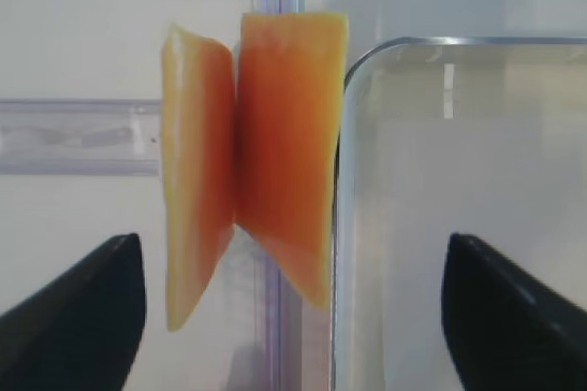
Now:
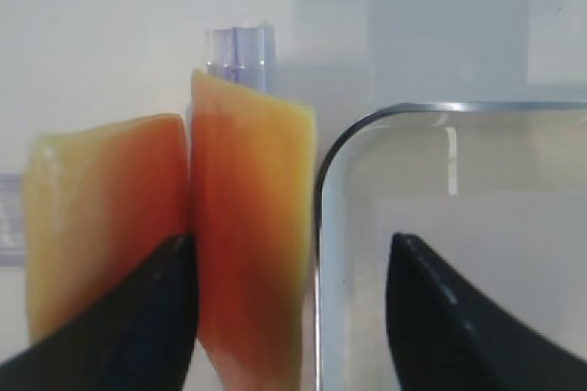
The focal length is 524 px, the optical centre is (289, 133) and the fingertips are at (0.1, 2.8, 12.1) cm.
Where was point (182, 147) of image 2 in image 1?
[232, 75]
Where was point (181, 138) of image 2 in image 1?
[232, 67]
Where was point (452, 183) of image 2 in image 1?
[447, 108]
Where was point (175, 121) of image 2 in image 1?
[229, 52]
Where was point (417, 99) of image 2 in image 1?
[416, 35]
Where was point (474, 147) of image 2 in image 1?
[465, 79]
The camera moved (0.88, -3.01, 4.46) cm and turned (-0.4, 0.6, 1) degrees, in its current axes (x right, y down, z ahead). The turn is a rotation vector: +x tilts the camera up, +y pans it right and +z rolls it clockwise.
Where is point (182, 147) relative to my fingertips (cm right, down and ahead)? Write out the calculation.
Same point in image 1: (232, 75)
Lens distortion: small
With the camera's turn undone = (232, 75) rotated by (0.4, -0.6, -1) degrees = (225, 72)
Shift in y = 72 - 147 = -75 px
Pixels from centre = 72 - 133 = -61 px
Depth = (focal length * move down - pixels from centre * move ahead) / shift = (524 * (-3.01) - (-61) * 4.46) / (-75) = (-1577.24 - (-272.06)) / (-75) = -1305.18 / (-75) = 17.4 cm
Right of the camera = (x - centre x) * depth / focal length = (182 - 289) * 17.4 / 524 = -3.6 cm
Down from the camera = (y - centre y) * depth / focal length = (147 - 133) * 17.4 / 524 = 0.5 cm
Offset = (right, down, depth) - fingertips = (-3.6, 0.5, 17.4) - (0.1, 2.8, 12.1) = (-3.7, -2.3, 5.3) cm
Between the fingers? no
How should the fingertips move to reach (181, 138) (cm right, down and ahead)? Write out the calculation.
Same point in image 1: (232, 67)
Lens distortion: small
With the camera's turn undone = (232, 67) rotated by (0.4, -0.6, -1) degrees = (225, 64)
Shift in y = 64 - 138 = -74 px
Pixels from centre = 64 - 133 = -69 px
Depth = (focal length * move down - pixels from centre * move ahead) / shift = (524 * (-3.01) - (-69) * 4.46) / (-74) = (-1577.24 - (-307.74)) / (-74) = -1269.5 / (-74) = 17.2 cm
Right of the camera = (x - centre x) * depth / focal length = (181 - 289) * 17.2 / 524 = -3.5 cm
Down from the camera = (y - centre y) * depth / focal length = (138 - 133) * 17.2 / 524 = 0.2 cm
Offset = (right, down, depth) - fingertips = (-3.5, 0.2, 17.2) - (0.1, 2.8, 12.1) = (-3.6, -2.6, 5.1) cm
Between the fingers? no
